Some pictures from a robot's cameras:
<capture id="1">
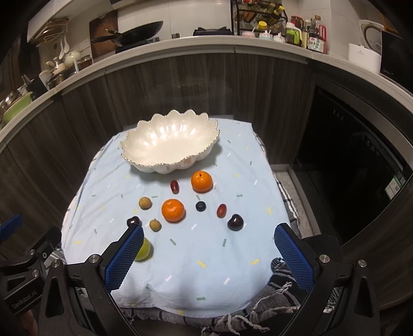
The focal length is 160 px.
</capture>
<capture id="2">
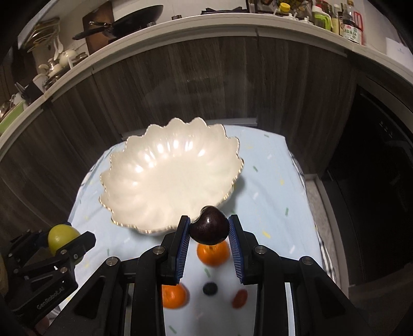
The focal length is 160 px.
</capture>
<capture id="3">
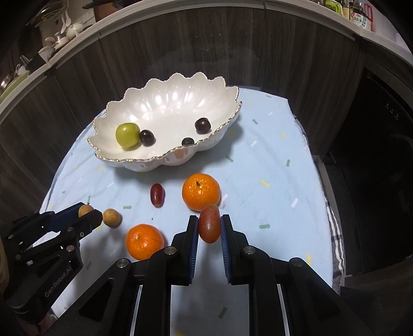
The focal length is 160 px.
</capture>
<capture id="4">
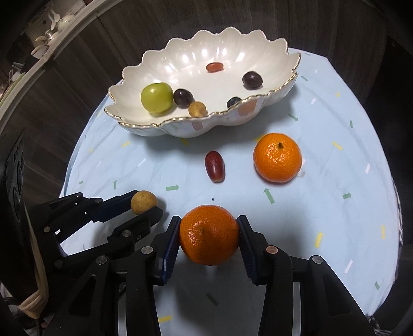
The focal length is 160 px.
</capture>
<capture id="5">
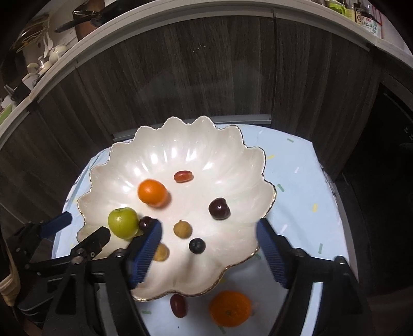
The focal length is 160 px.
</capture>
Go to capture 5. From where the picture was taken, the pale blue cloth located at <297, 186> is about 228 mm away.
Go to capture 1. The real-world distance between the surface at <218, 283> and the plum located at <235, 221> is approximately 114 mm.
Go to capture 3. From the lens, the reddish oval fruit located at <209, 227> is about 107 mm away.
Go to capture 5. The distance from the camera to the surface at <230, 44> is 284 mm.
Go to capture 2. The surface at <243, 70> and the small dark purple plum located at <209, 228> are 494 mm apart.
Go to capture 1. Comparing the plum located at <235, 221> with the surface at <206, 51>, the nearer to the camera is the plum located at <235, 221>.
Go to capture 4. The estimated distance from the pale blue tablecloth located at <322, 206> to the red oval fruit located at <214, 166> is 116 mm.
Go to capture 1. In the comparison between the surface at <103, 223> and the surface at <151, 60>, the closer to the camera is the surface at <103, 223>.
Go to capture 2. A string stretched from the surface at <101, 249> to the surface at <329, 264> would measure 417 mm.
